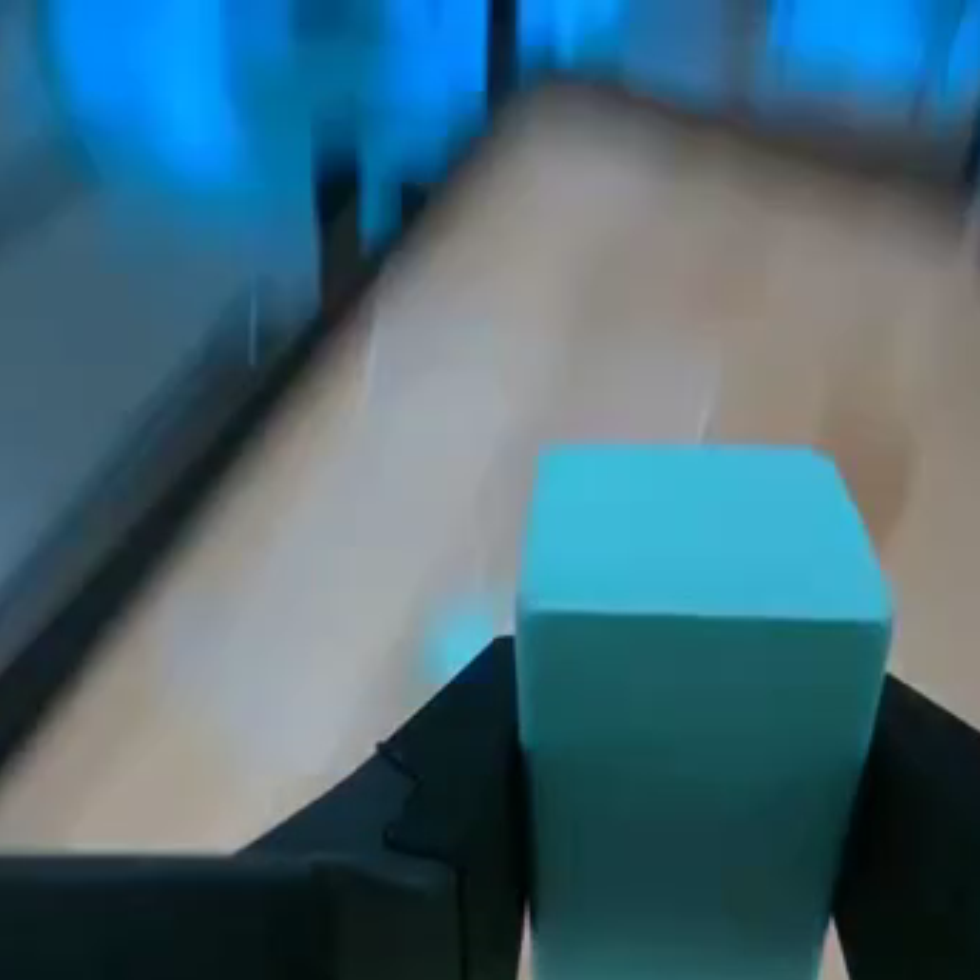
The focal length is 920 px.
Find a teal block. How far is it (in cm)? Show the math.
Position in the image: (702, 608)
Endpoints: (522, 735), (870, 735)
Apparent size = 870 − 522 = 348 px
Physical size ≈ 2.9 cm
Distance from the camera = focal length × physical size ÷ apparent size = 920 × 2.9 ÷ 348 = 7.7 cm
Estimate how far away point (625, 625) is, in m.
0.07
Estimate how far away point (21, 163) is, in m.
1.97
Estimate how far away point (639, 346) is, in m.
0.48
